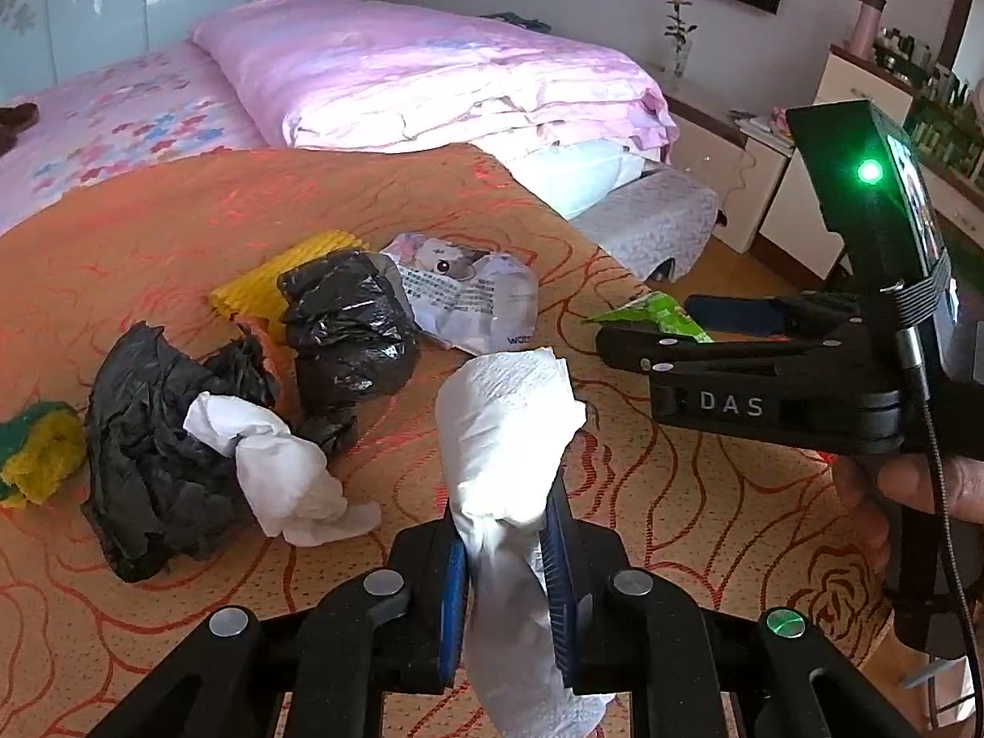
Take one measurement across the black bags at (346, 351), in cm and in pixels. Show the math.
Actual span ≈ 4.4 cm
Edge pixels: (295, 358), (415, 343)
Span in pixels = √((415 - 295)² + (358 - 343)²) = 121 px
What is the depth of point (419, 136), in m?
0.651
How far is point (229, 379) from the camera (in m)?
0.147
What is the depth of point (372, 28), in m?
0.828
